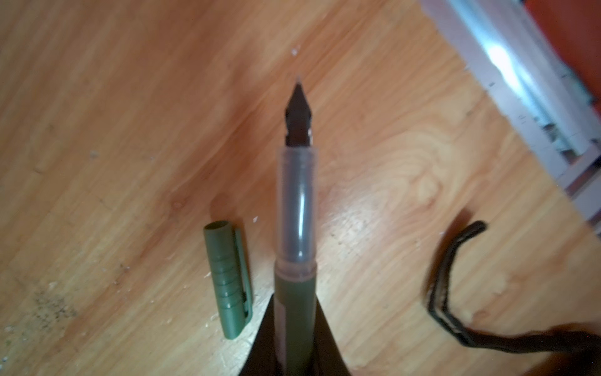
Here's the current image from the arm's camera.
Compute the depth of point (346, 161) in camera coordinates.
10.9 cm
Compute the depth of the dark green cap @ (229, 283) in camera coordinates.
10.5 cm
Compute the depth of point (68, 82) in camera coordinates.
9.6 cm
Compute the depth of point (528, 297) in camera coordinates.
12.9 cm
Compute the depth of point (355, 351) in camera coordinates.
12.9 cm
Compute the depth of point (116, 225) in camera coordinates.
10.8 cm
